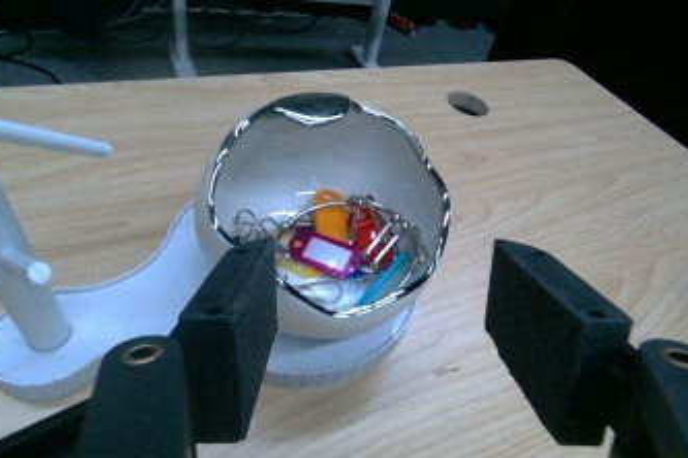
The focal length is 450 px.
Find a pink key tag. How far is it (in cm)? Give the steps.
Pixel: (317, 252)
Opposite edges: (290, 239), (355, 267)
Size in the image = √((355 - 290)² + (267 - 239)²) = 71 px
Real size ≈ 4.6 cm
Depth = focal length × real size / size in the image = 450 × 4.6 / 71 = 29.2 cm
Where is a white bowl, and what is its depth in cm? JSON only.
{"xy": [315, 143], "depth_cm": 28.0}
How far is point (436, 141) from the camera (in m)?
0.444
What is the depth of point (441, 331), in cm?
29.8
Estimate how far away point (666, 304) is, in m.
0.356
